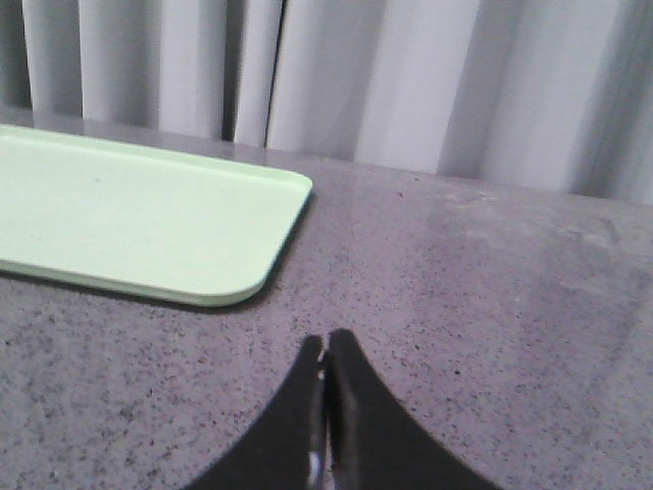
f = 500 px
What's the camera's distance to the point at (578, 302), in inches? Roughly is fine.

About 14 inches.

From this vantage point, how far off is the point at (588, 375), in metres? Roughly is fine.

About 0.29 metres.

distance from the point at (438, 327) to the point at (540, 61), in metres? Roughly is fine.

About 0.42 metres.

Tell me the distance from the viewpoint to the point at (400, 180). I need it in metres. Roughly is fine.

About 0.61 metres.

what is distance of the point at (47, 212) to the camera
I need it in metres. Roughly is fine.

About 0.39 metres.

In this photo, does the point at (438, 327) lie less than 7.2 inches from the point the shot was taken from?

No.

